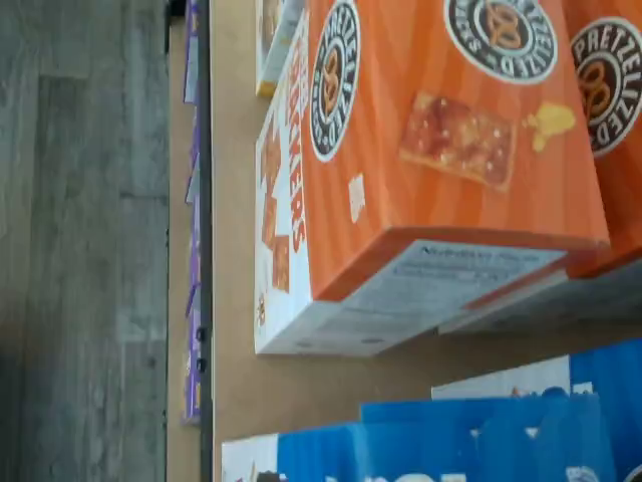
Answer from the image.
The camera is 345mm above the shelf.
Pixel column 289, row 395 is 0mm above the shelf.
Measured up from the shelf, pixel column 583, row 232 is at 209mm.
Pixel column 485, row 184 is 210mm above the shelf.
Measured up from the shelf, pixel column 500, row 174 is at 210mm.
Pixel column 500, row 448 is 228mm above the shelf.
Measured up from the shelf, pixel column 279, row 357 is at 0mm.
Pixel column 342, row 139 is 178mm above the shelf.
